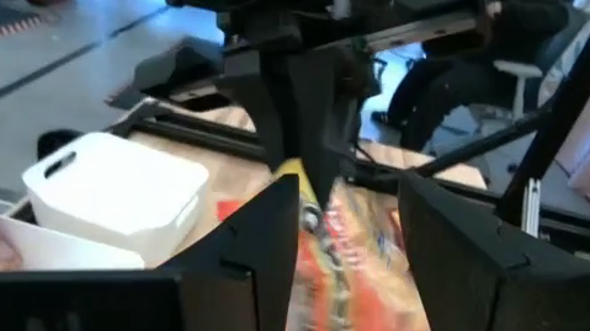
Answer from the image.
- Follow the gripper's pointing line: does it get within 3 cm of the packet located at (x=344, y=259)? True or false?
- False
- What's the along-axis gap between the gripper tips and the packet located at (x=344, y=259)?
- 4.3 cm
